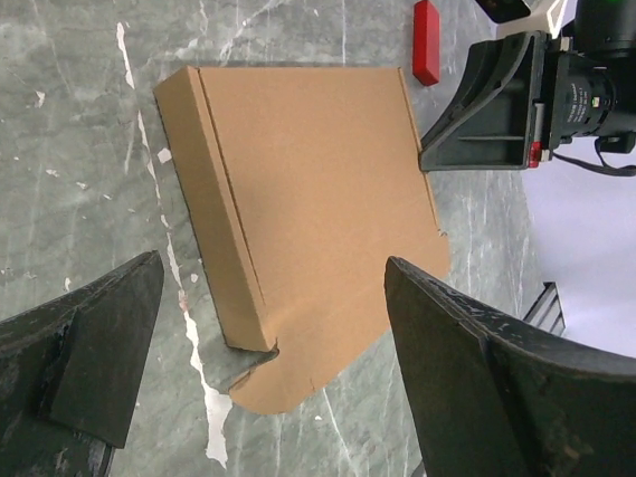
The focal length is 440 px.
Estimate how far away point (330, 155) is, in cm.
24.9
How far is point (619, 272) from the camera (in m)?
0.622
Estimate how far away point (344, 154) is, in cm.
25.9
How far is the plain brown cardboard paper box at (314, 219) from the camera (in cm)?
23.2
